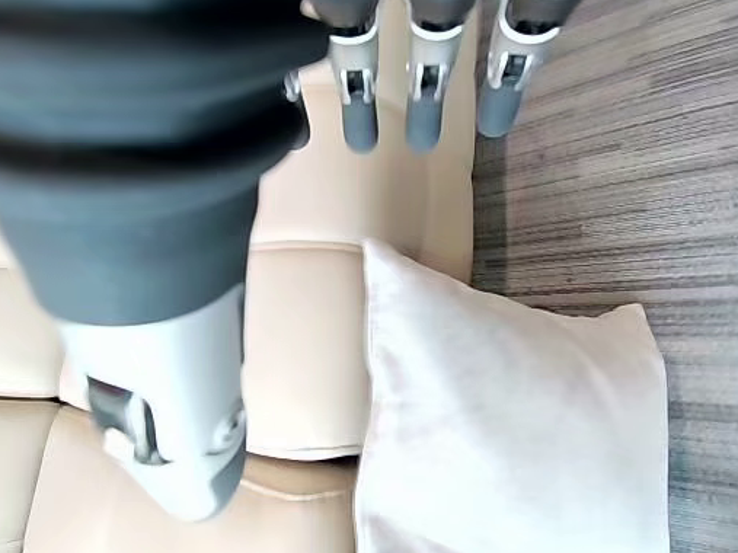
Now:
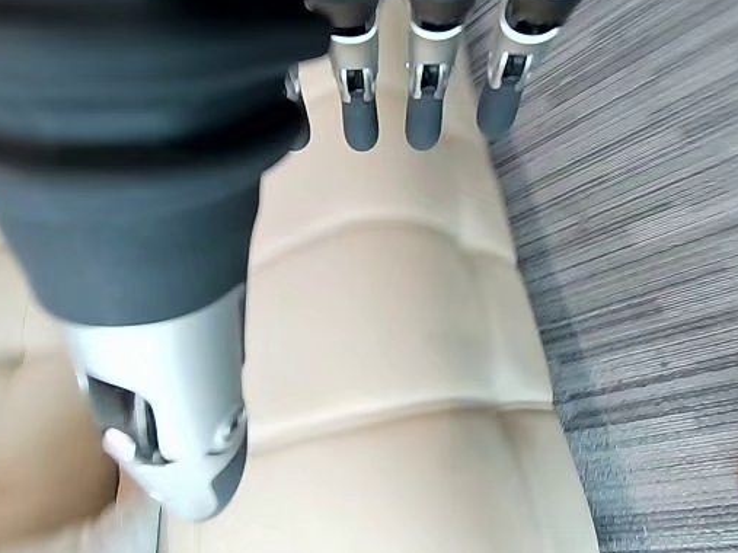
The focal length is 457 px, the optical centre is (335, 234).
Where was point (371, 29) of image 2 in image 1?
on the gripper
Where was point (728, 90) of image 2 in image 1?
[703, 49]
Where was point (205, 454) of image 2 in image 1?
on the gripper
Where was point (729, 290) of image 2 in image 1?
[641, 228]
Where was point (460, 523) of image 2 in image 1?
[350, 331]
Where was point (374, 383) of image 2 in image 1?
[310, 221]
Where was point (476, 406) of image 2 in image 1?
hidden
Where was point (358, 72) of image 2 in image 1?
on the gripper
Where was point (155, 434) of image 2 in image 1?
on the gripper
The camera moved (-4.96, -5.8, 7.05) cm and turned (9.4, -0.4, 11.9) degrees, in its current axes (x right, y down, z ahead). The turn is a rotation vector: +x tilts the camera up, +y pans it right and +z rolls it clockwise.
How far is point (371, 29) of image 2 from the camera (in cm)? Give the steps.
Same point in image 1: it moves with the camera, so can't triangulate
Estimated depth ≈ 12.3 cm
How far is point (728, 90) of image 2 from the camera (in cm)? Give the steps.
Same point in image 1: (703, 49)
Lens distortion: small
Without the rotation = (703, 49) rotated by (-9.4, 0.4, -11.9) degrees = (649, 64)
Shift in x = 649 - 728 = -79 px
Pixels from centre = 649 - 335 = 314 px
Depth = (focal length × move right - pixels from centre × move ahead) / shift = (457 × (-4.96) - 314 × 7.05) / (-79) = (-2266.72 - 2213.7) / (-79) = -4480.42 / (-79) = 56.7 cm
